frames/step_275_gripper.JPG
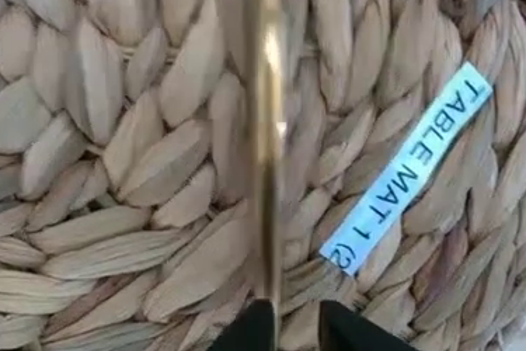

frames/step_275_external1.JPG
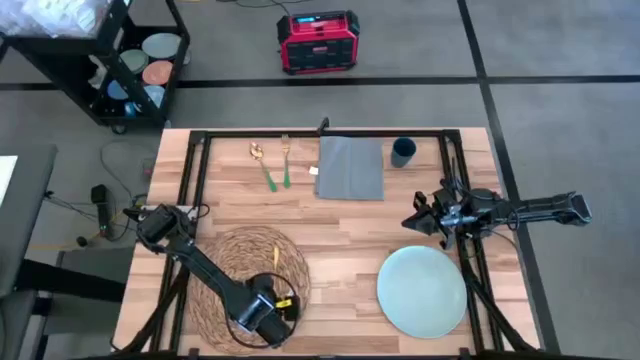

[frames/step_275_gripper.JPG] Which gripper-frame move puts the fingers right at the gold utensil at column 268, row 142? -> Left 8 millimeters / up 39 millimeters / forward 28 millimeters.
